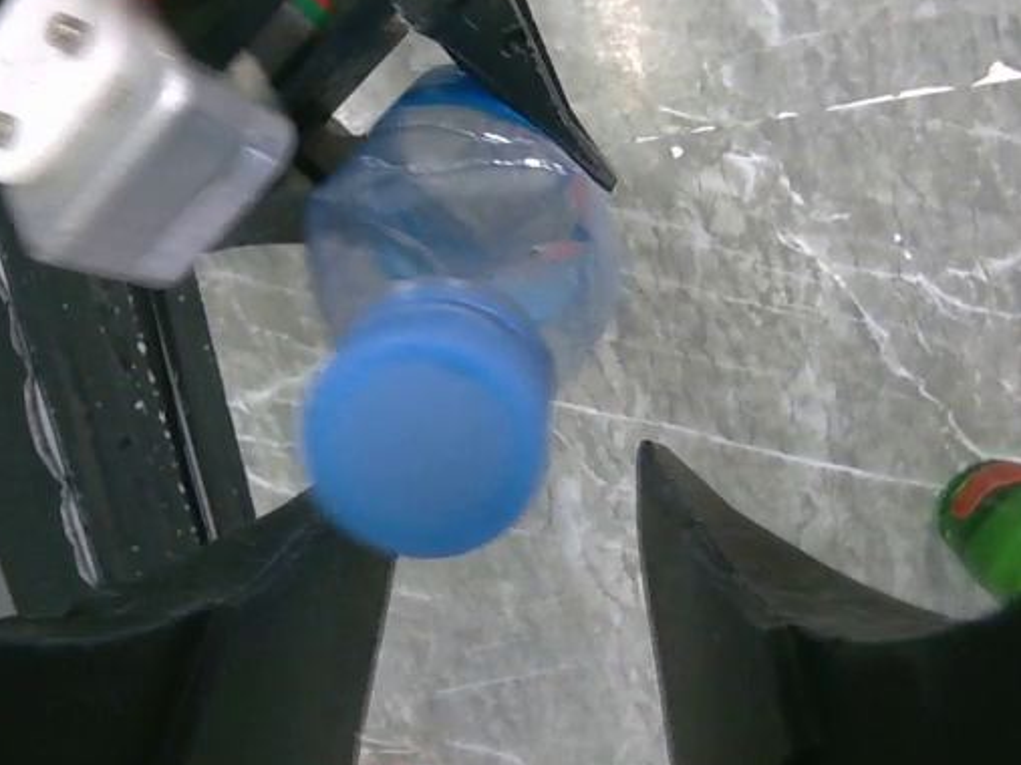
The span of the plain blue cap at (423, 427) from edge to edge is 3 centimetres.
